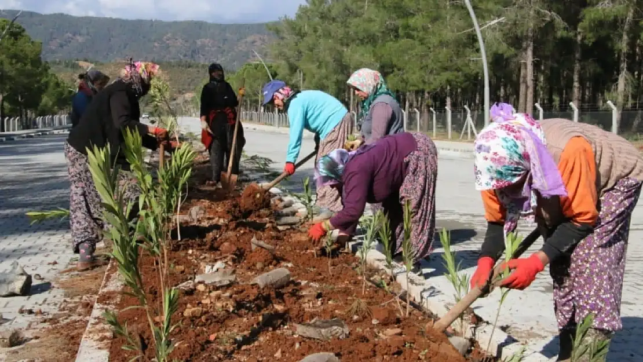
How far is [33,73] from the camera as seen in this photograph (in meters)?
44.2

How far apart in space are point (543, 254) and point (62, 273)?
4.25 meters

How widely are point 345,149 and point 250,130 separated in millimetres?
46310

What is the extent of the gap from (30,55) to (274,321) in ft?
157

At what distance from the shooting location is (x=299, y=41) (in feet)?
196

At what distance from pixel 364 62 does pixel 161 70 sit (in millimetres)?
30585

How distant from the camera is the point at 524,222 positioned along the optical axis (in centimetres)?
825

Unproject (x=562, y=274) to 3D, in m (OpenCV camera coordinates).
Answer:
(1.16, 0.45, 3.33)

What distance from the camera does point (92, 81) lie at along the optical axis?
686 cm

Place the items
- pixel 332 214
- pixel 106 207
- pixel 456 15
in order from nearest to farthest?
pixel 106 207 < pixel 332 214 < pixel 456 15

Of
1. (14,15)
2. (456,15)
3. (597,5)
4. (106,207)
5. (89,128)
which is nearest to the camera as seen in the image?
(106,207)

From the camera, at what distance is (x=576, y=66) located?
28453mm

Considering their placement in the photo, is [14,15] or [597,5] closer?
[597,5]

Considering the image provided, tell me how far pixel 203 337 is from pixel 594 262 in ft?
6.42

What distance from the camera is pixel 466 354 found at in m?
3.46

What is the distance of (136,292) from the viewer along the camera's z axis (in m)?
2.98

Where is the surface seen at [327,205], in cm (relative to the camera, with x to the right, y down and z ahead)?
(6, 25, 688)

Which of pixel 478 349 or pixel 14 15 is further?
pixel 14 15

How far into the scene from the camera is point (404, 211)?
4238 mm

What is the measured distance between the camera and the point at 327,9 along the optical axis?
53344 millimetres

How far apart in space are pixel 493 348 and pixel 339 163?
175 cm

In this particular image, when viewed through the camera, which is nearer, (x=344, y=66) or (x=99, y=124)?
(x=99, y=124)

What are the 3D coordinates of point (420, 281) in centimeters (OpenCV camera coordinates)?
(68, 69, 473)
